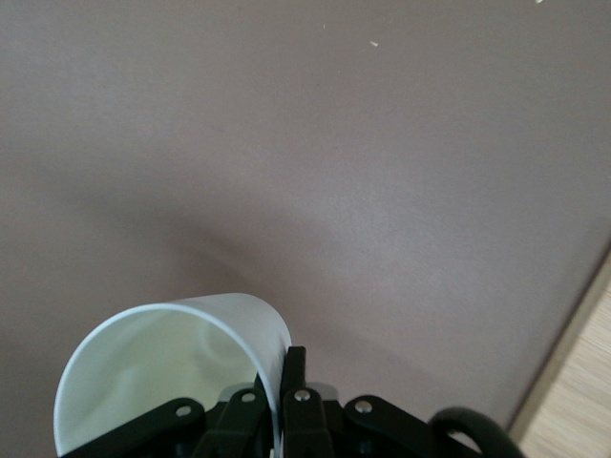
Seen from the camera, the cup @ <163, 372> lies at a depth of 0.180 metres.
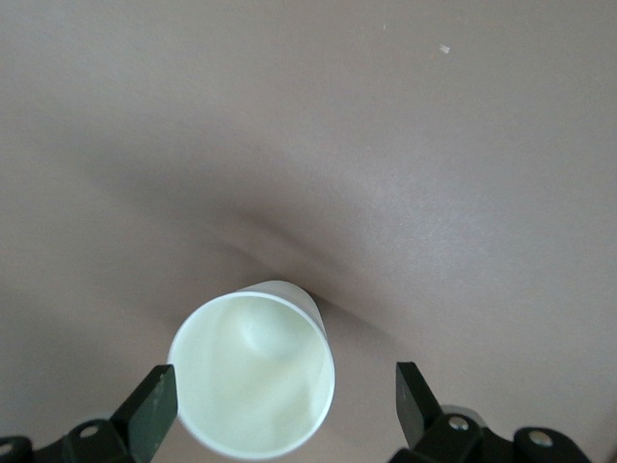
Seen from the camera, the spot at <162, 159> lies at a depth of 0.240 metres.
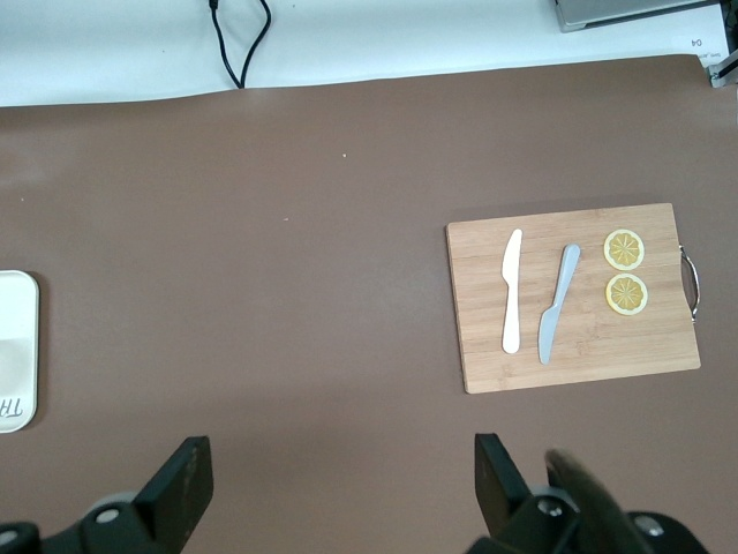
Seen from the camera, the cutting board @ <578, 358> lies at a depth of 0.611 metres.
